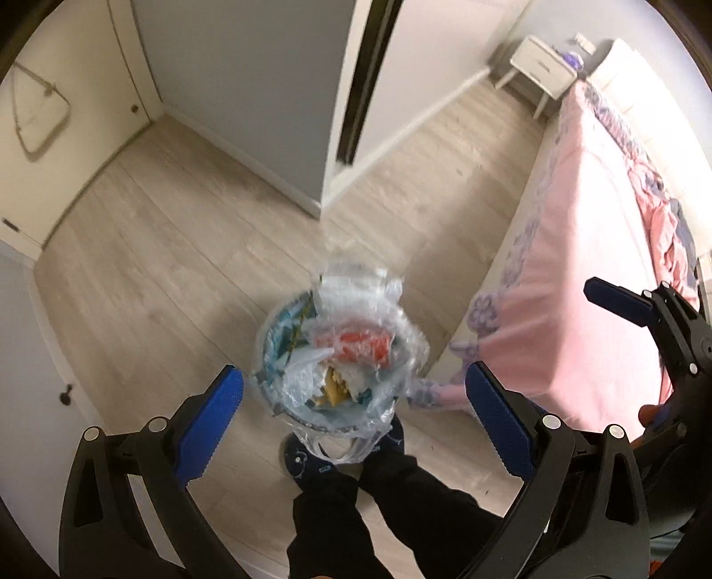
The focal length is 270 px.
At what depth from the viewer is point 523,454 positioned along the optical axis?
0.06 meters

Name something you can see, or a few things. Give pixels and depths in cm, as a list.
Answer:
- bed (578, 290): 35.0 cm
- bin (337, 355): 42.9 cm

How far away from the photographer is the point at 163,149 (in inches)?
31.23

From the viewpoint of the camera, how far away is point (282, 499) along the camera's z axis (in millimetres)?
589

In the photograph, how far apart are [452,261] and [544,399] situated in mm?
596

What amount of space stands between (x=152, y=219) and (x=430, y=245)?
0.94 metres

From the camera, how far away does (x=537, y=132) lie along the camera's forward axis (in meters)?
1.29

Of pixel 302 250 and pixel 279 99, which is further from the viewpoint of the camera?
pixel 302 250

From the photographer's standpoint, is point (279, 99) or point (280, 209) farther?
point (280, 209)

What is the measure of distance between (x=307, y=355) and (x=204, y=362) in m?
0.42

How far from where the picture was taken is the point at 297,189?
78.3cm

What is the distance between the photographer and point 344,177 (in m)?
0.81

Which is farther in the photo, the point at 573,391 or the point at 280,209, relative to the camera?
the point at 280,209

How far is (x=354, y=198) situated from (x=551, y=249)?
0.61 meters

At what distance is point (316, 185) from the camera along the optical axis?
0.71 m

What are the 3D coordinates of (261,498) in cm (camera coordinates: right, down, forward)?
(-25.9, 58.3, 57.8)

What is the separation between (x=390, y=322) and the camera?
0.42m

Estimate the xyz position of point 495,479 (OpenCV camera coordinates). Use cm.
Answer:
(49.3, 66.1, 69.5)
